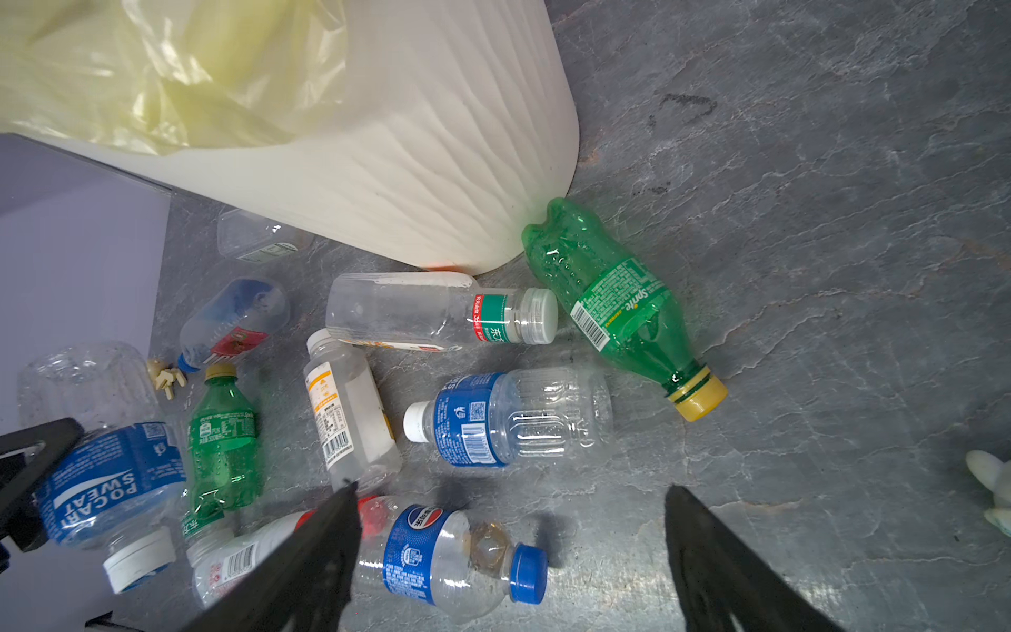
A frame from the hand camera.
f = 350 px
(1) If the camera image were flipped horizontally, on which side of the blue-capped bottle near (437, 552) would the green bottle near (618, 312) appear, right or left?
Solution: left
(2) Suppose the blue-capped bottle near (437, 552) gets towed away from the green bottle near (618, 312). Which side of the blue-capped bottle near (437, 552) is at the front, right or left?
Solution: left
